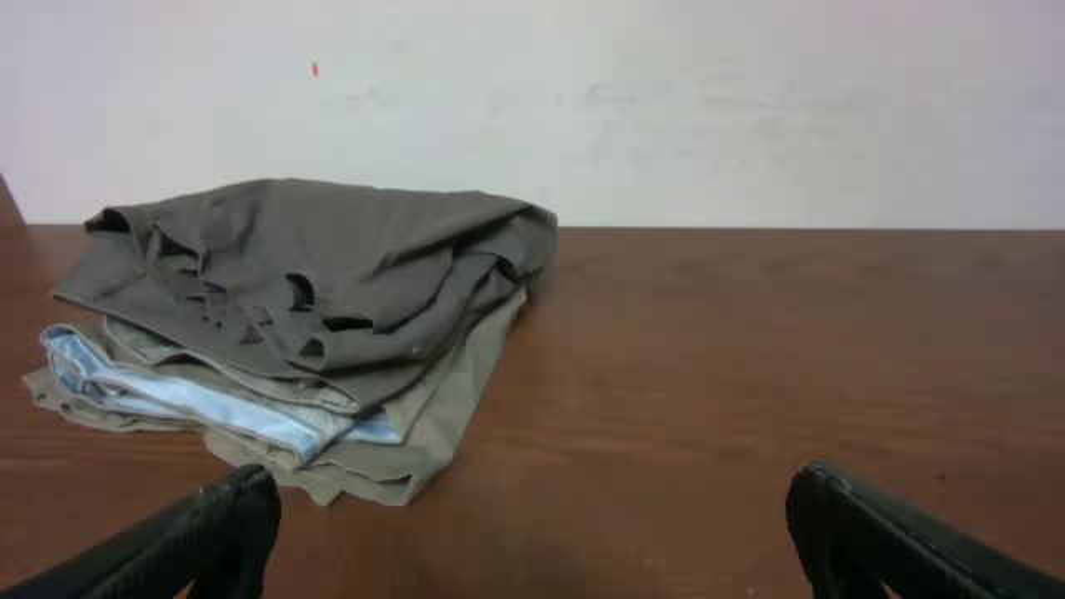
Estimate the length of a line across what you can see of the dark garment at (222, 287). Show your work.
Actual size: about 27.3 cm
Edge pixels: (65, 277), (493, 306)
Size in the image = sqrt((493 - 65)^2 + (306 - 277)^2) = 429 px
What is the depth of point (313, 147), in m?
0.568
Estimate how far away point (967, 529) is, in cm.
28.7
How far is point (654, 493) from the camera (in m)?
0.304
